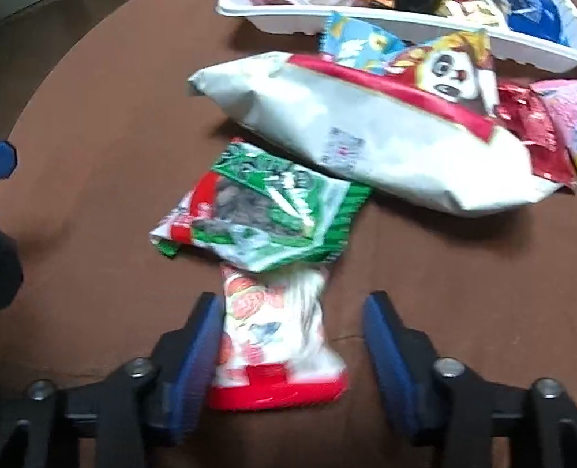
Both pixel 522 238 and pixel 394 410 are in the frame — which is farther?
pixel 522 238

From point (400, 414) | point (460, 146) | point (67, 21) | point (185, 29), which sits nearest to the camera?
point (400, 414)

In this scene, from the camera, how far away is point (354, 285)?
13.5 centimetres

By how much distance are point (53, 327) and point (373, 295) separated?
0.145 meters

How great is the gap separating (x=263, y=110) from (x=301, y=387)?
111mm

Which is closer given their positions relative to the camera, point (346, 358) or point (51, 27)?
point (346, 358)

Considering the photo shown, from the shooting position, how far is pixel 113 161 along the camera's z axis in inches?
7.18

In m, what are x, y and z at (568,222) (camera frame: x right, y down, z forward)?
(0.130, -0.003, 0.127)

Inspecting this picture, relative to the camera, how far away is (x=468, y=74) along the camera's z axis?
0.138 m

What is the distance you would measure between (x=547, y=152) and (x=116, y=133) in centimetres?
24.2

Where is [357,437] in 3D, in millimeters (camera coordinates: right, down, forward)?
(24, 72, 107)

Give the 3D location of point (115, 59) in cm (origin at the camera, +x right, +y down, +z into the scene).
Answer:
(-14.6, -14.4, 24.4)

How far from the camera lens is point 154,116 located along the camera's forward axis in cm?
19.4

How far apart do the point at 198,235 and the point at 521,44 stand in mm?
209

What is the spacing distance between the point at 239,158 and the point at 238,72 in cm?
3.9

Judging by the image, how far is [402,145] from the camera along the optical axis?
0.127 m

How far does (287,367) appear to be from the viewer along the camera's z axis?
115mm

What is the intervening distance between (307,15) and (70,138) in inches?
7.03

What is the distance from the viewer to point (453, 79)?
5.43 inches

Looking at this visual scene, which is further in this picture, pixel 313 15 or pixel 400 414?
pixel 313 15

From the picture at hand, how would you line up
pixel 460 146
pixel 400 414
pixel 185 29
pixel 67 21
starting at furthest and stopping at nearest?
1. pixel 67 21
2. pixel 185 29
3. pixel 460 146
4. pixel 400 414

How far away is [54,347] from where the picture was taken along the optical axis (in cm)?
13.3

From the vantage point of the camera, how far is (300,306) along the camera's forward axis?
124 mm
